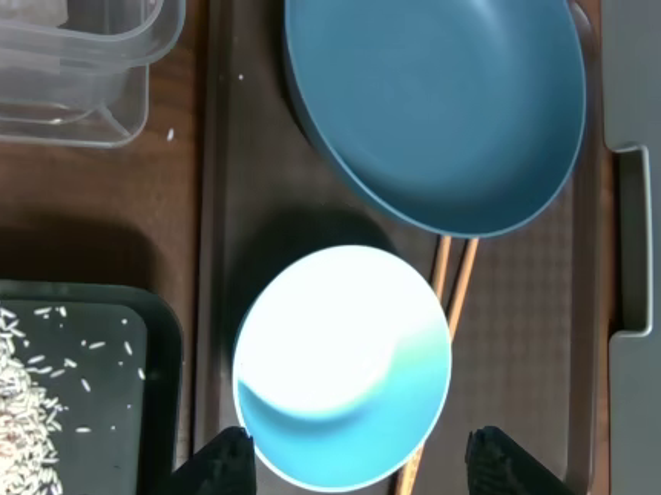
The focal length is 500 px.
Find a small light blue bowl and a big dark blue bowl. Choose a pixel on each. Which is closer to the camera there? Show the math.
Small light blue bowl: pixel (342, 345), depth ~ 28.6 cm
Big dark blue bowl: pixel (437, 83), depth ~ 32.1 cm
Compare the depths: 28.6 < 32.1
Answer: small light blue bowl
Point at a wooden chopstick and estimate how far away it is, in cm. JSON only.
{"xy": [443, 250], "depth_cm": 32.2}
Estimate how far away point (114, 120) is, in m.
0.232
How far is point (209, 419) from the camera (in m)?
0.250
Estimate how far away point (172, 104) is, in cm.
24.7
